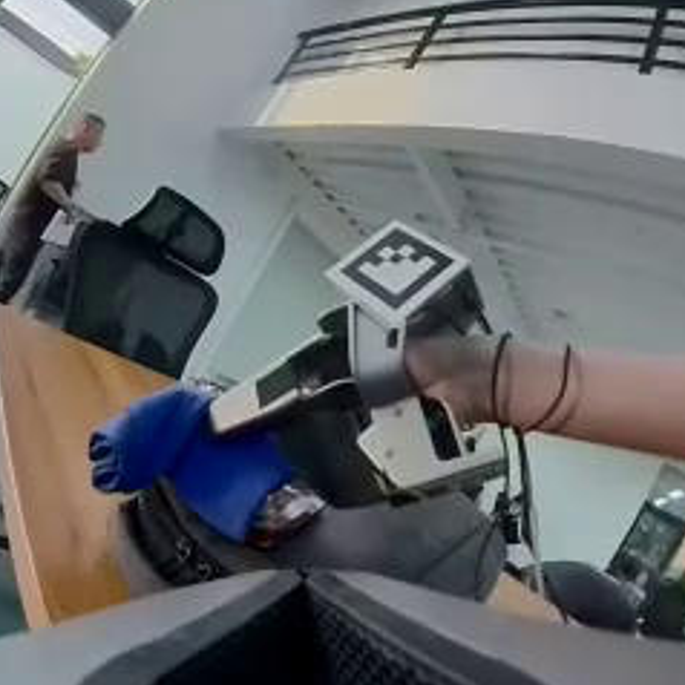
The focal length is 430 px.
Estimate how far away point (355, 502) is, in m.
0.272
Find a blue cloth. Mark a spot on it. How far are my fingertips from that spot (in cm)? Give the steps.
Where the fingertips would meet: pixel (325, 555), depth ≈ 11.0 cm
Blue cloth: pixel (159, 436), depth ≈ 27.5 cm
Ahead = object depth − fingertip depth = 27.5 − 11.0 = 16.5 cm
Right of the fingertips ≈ -9.7 cm
Down from the fingertips ≈ -0.1 cm
Total distance = √(ahead² + right² + down²) = √(16.5² + (-9.7)² + (-0.1)²) = 19.1 cm
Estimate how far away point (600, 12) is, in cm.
188.2
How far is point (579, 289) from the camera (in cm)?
316.5
